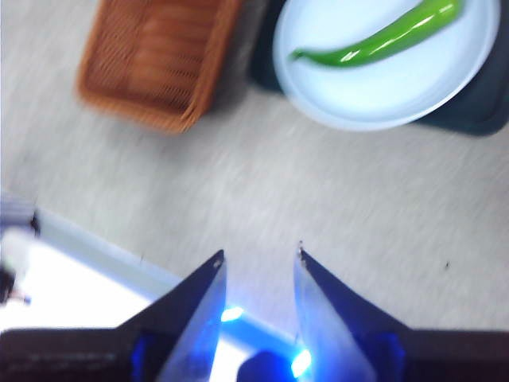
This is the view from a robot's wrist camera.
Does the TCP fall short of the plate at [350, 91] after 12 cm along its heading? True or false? True.
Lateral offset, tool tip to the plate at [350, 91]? 4 in to the right.
